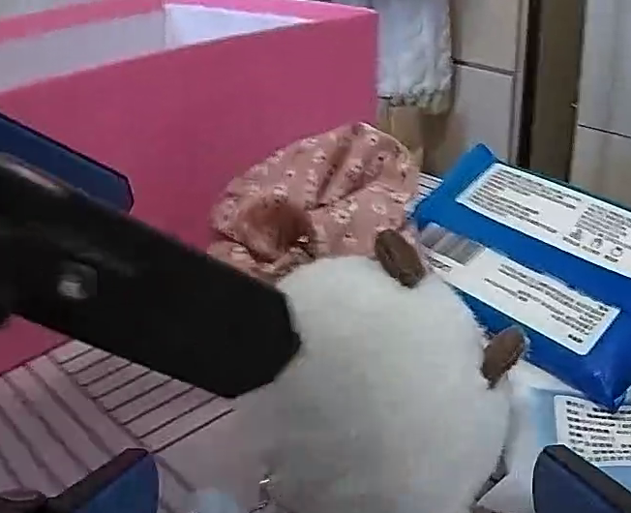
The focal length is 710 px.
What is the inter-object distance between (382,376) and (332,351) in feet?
0.05

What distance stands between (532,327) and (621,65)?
0.91m

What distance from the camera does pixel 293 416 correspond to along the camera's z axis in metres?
0.18

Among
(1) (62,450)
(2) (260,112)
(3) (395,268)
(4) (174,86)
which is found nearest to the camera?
(3) (395,268)

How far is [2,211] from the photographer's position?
82mm

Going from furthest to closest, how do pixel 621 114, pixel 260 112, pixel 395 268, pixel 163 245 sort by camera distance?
pixel 621 114, pixel 260 112, pixel 395 268, pixel 163 245

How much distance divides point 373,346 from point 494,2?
3.917 feet

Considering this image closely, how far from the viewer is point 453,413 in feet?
0.58

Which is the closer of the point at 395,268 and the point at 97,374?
the point at 395,268

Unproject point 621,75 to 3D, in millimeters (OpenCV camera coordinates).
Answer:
(459, -279, 1001)

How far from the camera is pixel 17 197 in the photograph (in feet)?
0.27

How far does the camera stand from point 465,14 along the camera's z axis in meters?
1.27

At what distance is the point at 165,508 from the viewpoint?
20.9cm

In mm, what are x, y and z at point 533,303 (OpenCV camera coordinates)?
(77, 16, 246)

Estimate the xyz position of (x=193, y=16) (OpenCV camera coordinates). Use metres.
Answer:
(-0.086, -0.167, 0.480)

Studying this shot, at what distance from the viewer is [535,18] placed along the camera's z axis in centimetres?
84.6

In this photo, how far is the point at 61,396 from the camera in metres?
0.26

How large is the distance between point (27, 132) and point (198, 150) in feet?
0.45

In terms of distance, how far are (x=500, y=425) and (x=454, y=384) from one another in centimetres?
2.1

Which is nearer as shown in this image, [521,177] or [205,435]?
[205,435]

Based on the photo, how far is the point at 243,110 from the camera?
12.76 inches

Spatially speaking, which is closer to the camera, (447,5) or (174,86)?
(174,86)

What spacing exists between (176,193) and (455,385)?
0.574ft
